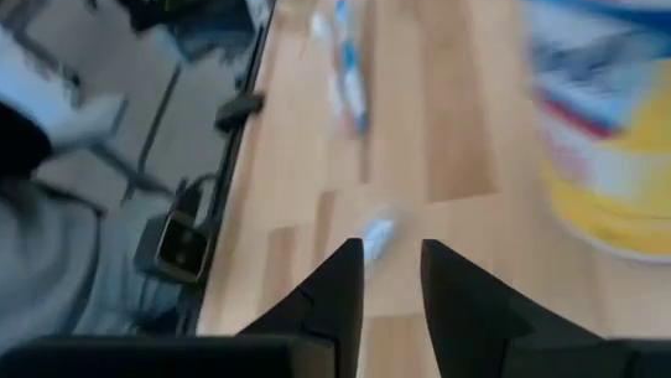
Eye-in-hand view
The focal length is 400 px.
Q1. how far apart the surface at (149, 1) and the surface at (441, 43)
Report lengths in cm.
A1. about 50.6 centimeters

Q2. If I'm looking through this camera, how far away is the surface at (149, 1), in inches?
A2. about 25.0 inches

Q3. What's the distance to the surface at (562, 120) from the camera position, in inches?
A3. about 5.6 inches

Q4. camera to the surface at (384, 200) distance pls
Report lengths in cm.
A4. about 29.3 centimeters

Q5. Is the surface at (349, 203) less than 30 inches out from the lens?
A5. yes

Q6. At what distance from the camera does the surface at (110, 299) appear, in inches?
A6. about 27.6 inches

